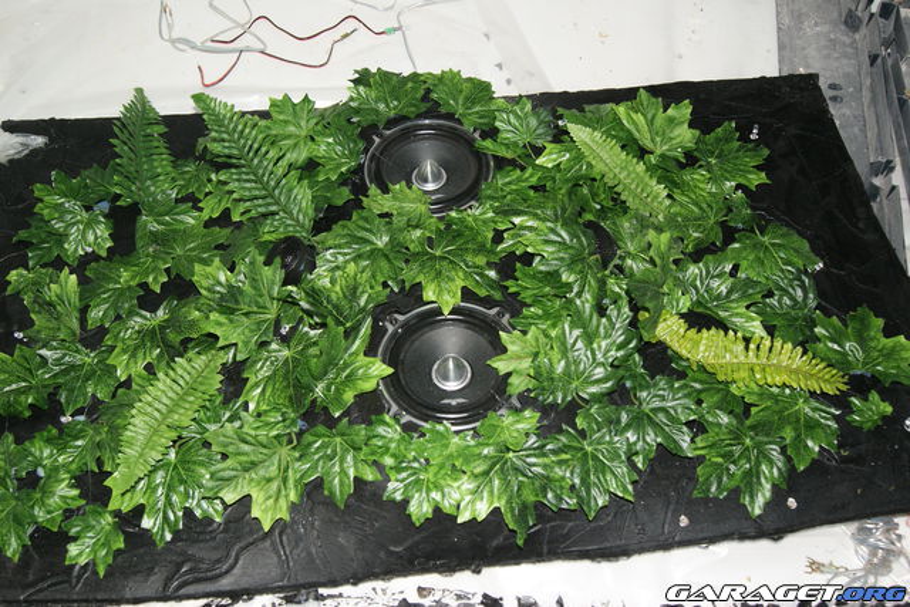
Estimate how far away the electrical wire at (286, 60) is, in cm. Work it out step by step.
Edges: (196, 67), (348, 37)
Real span ≈ 22.4 cm
Span in pixels = sqrt((348 - 196)^2 + (67 - 37)^2) = 155 px
Focal length ≈ 990 px
Distance from the camera = focal length * real span / span in pixels = 990 * 22.4 / 155 = 143.1 cm
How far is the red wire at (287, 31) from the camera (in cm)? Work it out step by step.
Edges: (210, 40), (389, 34)
Real span ≈ 26.7 cm
Span in pixels = sqrt((389 - 210)^2 + (40 - 34)^2) = 179 px
Distance from the camera = focal length * real span / span in pixels = 990 * 26.7 / 179 = 147.7 cm
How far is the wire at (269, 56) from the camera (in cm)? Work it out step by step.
Edges: (196, 67), (346, 39)
Real span ≈ 22.1 cm
Span in pixels = sqrt((346 - 196)^2 + (67 - 39)^2) = 153 px
Distance from the camera = focal length * real span / span in pixels = 990 * 22.1 / 153 = 143.0 cm
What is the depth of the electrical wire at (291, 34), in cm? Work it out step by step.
Edges: (211, 37), (396, 31)
Real span ≈ 27.5 cm
Span in pixels = sqrt((396 - 211)^2 + (37 - 31)^2) = 185 px
Distance from the camera = focal length * real span / span in pixels = 990 * 27.5 / 185 = 147.2 cm
